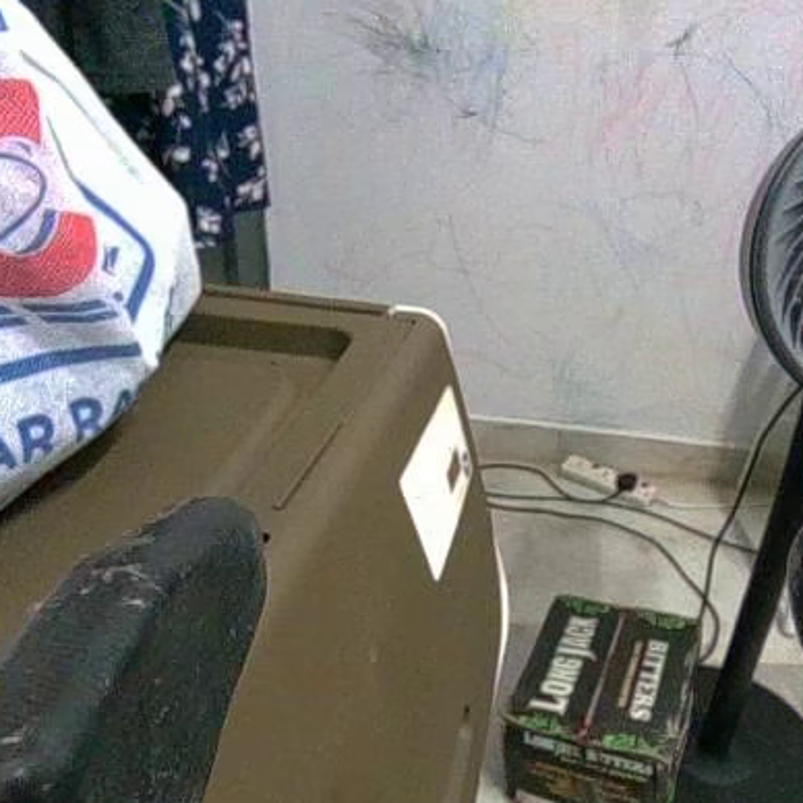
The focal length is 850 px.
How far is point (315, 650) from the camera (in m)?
0.248
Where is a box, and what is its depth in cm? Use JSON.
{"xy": [597, 719], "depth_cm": 91.3}
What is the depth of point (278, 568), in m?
0.240
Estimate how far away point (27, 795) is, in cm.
5.4
